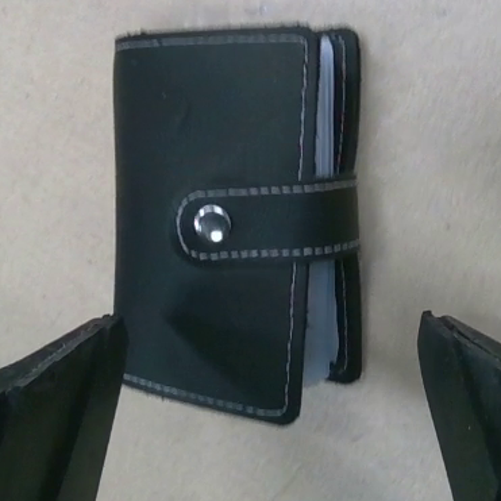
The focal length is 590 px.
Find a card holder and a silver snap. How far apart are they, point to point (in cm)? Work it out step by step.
Card holder: at (235, 96), depth ≈ 15.5 cm
Silver snap: at (212, 220), depth ≈ 15.5 cm
Offset in the image plane ≈ 3.3 cm
Depth offset = 15.5 − 15.5 = 0.0 cm
Distance = √(offset in the image plane² + depth offset²) = √(3.3² + 0.0²) = 3.3 cm
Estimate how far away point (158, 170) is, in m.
0.17
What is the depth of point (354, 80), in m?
0.16
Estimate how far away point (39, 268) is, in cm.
22.5
